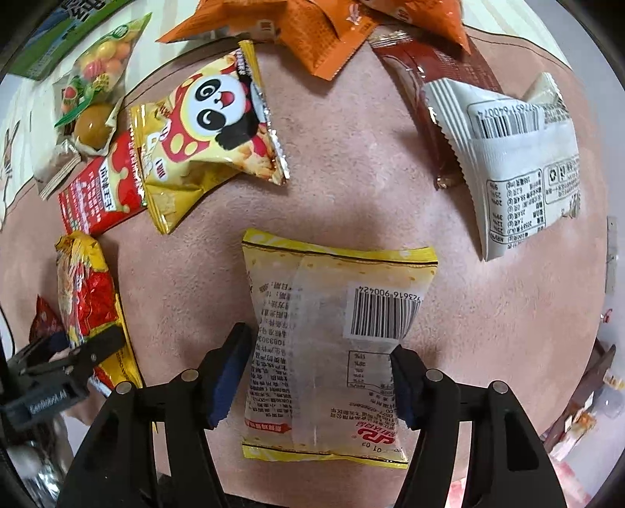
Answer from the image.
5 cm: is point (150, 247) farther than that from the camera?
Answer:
yes
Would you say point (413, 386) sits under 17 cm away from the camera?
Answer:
yes
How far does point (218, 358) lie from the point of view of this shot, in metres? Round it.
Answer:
Point (218, 358) sits about 0.08 m away.
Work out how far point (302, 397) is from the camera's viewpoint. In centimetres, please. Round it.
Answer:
That's 10 cm.
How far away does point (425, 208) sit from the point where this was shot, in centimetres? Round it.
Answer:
10 cm from the camera.
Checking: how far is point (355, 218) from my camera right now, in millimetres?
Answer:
Estimated at 108 mm.
